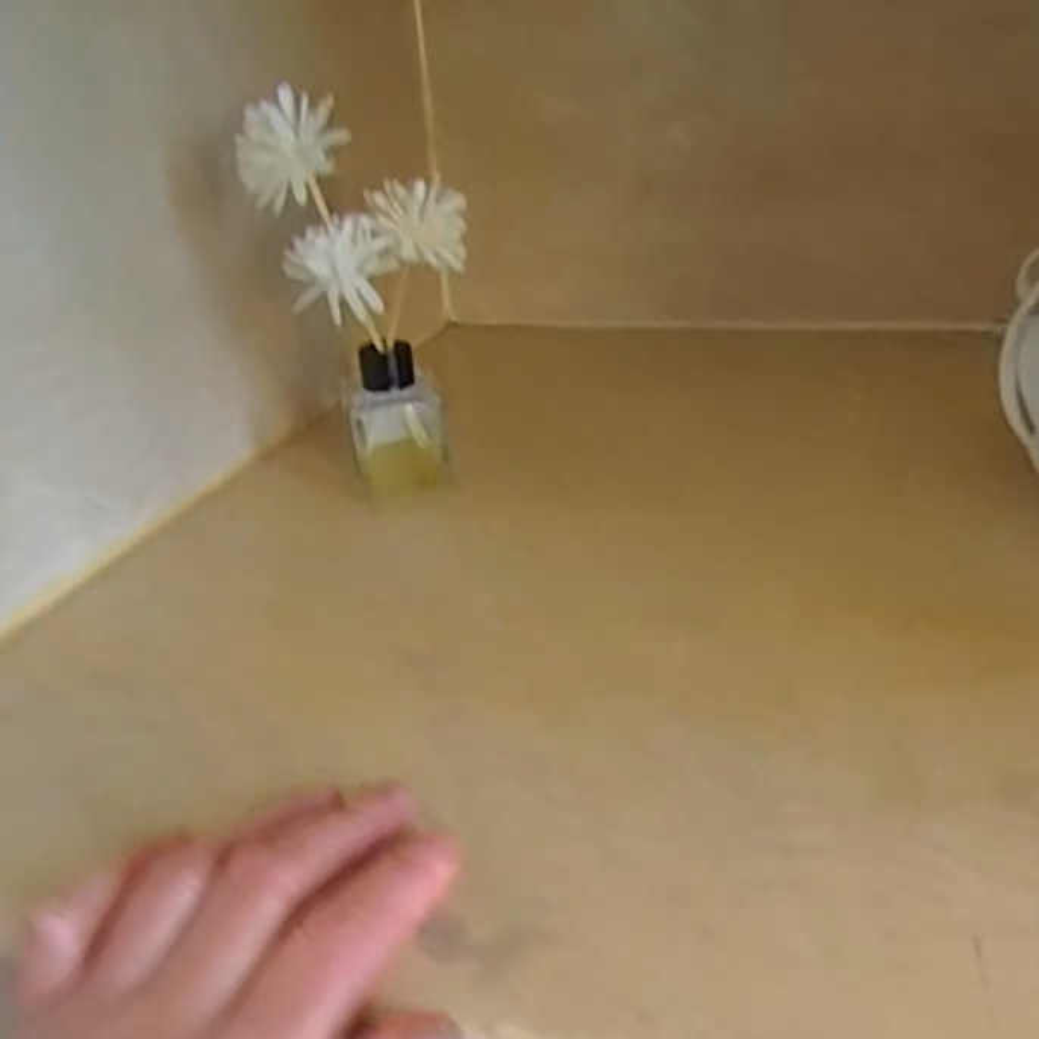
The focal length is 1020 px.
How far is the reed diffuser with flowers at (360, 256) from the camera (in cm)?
40.5
